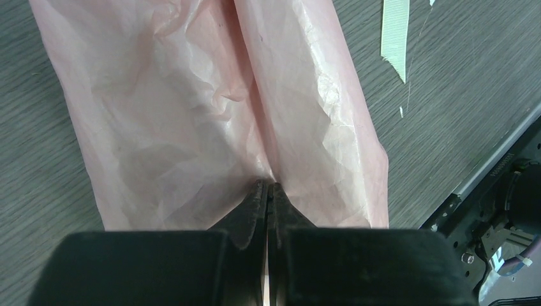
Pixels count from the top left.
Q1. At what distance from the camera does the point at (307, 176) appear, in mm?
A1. around 129 mm

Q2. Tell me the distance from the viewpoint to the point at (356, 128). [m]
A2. around 0.116 m

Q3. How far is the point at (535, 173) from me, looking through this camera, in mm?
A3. around 238 mm

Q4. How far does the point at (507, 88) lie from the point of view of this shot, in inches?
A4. around 9.7 in

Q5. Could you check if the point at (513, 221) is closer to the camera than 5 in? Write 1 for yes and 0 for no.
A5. 0

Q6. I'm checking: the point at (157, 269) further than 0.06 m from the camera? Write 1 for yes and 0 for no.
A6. 0

